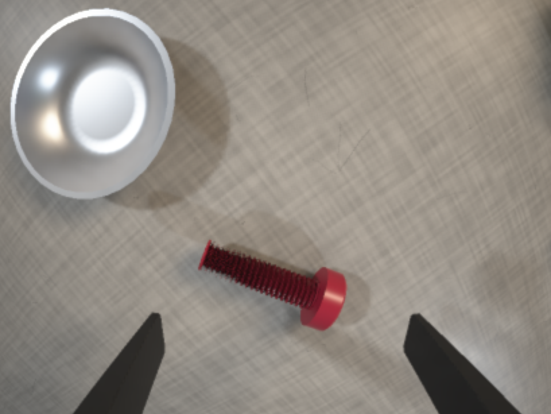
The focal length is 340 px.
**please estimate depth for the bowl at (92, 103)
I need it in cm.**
14.9 cm

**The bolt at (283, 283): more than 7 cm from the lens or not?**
yes

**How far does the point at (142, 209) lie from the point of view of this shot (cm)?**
16.5 cm

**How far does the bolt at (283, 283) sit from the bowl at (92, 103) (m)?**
0.129 m

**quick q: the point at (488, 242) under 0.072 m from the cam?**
no

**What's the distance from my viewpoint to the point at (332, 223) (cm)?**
16.9 cm

